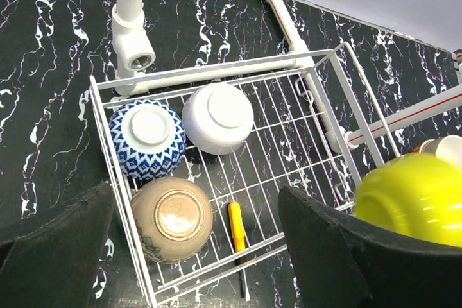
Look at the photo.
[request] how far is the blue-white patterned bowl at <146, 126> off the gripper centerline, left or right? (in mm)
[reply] 62mm to the left
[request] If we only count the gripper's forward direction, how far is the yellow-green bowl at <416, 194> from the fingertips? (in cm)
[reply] 3.1cm
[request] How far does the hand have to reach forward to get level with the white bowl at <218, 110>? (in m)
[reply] 0.211m
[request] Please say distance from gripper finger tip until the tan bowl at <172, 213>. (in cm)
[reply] 17.8cm
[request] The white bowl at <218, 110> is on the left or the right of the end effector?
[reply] right
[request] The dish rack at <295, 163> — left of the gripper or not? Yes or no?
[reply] no
